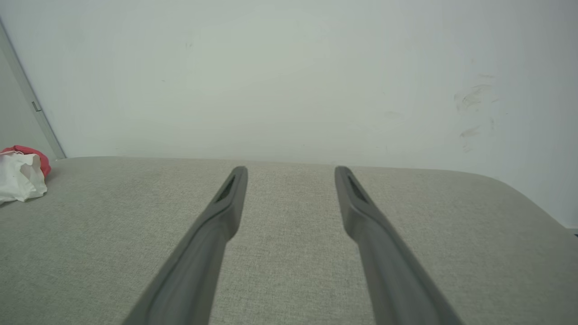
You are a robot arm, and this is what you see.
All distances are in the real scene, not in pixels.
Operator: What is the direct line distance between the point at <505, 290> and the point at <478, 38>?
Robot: 21.3 inches or so.
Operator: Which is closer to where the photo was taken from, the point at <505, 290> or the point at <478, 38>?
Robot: Pretty sure it's the point at <505, 290>.
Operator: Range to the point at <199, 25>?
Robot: Roughly 22.0 inches.
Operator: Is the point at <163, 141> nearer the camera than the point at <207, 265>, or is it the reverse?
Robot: The point at <207, 265> is the nearer one.
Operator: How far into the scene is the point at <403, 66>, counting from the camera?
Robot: It's roughly 20.8 inches from the lens.
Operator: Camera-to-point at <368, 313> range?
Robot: Its depth is about 7.6 inches.
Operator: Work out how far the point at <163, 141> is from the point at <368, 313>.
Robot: 29.5 inches or so.
